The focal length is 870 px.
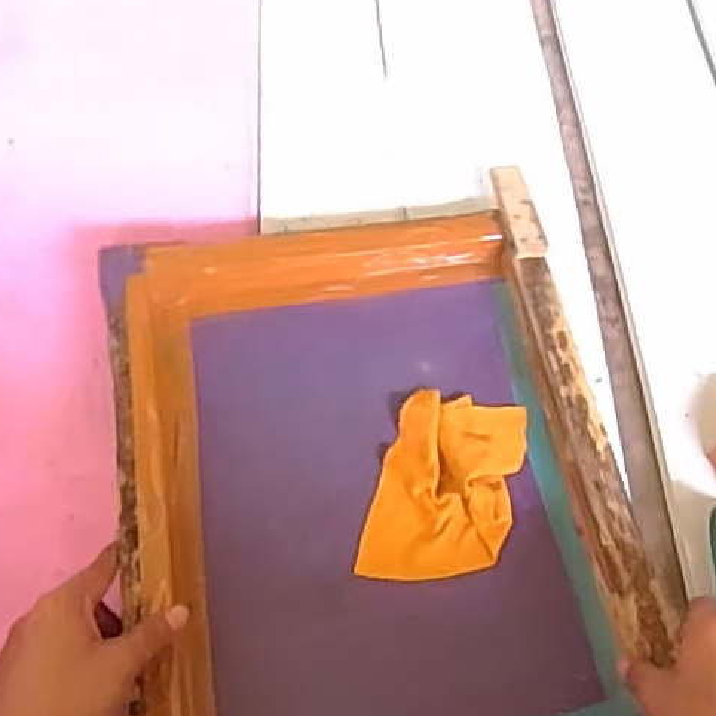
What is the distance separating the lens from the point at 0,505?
0.678 metres

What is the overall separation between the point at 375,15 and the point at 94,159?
30.9cm

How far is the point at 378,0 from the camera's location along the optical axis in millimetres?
888

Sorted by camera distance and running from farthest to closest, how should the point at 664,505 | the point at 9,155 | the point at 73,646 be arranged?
1. the point at 9,155
2. the point at 664,505
3. the point at 73,646

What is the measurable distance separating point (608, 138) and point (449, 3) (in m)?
0.227

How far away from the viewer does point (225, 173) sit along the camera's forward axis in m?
0.800

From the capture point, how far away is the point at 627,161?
2.646 feet

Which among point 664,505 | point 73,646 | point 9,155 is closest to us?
point 73,646

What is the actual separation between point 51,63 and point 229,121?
0.174 m

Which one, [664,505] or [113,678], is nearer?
[113,678]

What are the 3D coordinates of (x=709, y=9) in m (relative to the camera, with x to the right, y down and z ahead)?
(0.368, -0.365, 0.881)

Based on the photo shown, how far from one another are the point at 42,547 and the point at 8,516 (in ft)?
0.117

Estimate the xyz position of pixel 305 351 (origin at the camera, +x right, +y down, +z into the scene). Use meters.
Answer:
(-0.041, -0.005, 0.729)

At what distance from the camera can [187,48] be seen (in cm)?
85.6

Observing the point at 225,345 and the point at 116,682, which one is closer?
the point at 116,682

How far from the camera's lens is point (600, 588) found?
1.986ft

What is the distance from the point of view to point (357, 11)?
34.72 inches

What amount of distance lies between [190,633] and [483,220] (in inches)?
15.57

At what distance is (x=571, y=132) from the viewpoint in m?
0.825

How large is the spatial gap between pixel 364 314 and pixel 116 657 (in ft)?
1.077

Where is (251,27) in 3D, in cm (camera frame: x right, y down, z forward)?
(-10.0, -32.1, 86.7)

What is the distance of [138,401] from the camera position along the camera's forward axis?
2.137ft
